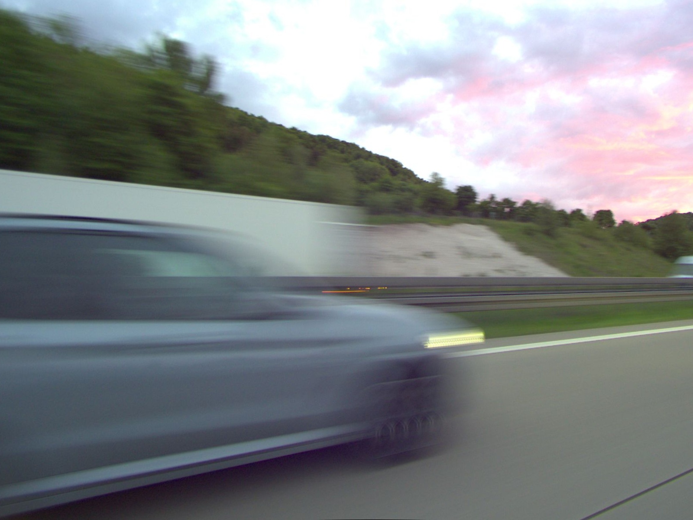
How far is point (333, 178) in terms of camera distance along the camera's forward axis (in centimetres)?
4975

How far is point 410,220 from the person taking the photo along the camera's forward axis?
5921cm

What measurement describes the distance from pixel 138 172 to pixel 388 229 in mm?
28310

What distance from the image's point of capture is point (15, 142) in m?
36.1

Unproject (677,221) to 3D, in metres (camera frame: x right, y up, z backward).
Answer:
(60.46, 6.84, -74.04)

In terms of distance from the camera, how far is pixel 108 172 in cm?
3878

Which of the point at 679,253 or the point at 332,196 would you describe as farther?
the point at 679,253

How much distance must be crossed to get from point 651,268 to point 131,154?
2851 inches

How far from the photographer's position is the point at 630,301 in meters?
11.7

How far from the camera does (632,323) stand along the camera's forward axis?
10873 mm

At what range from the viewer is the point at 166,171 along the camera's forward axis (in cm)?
3832

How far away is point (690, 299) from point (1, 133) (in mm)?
45772

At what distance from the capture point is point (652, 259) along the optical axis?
6970 centimetres

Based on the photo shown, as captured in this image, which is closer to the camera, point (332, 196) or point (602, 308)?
point (602, 308)

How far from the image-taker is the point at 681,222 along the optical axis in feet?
241

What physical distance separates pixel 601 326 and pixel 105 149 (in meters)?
41.8

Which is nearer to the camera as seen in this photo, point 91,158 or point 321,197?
point 91,158

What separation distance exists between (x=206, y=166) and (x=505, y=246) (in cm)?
3918

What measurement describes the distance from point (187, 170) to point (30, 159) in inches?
495

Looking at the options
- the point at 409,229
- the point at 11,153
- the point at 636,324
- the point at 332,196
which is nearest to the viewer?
the point at 636,324

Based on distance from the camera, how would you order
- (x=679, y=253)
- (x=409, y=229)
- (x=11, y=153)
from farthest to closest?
(x=679, y=253), (x=409, y=229), (x=11, y=153)

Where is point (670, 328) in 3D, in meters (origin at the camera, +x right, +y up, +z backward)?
(8.14, -1.64, -10.17)

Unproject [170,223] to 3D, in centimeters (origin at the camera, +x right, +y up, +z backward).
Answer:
(-573, 114, -1441)
